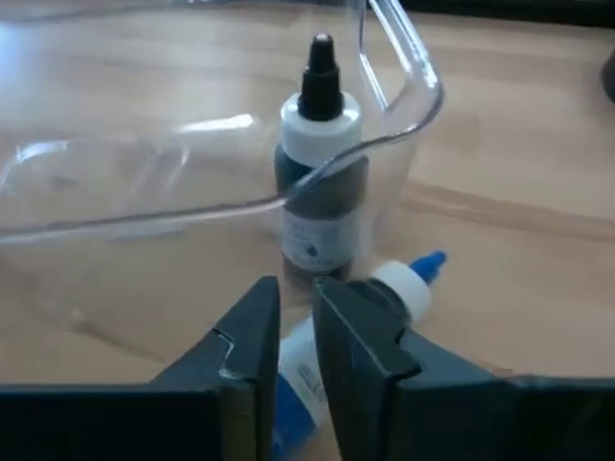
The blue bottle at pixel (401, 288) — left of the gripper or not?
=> no
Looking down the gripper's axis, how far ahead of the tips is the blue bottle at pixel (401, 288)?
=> 60 millimetres
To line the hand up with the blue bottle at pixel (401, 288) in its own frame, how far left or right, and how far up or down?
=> 47 millimetres to the right and 30 millimetres down
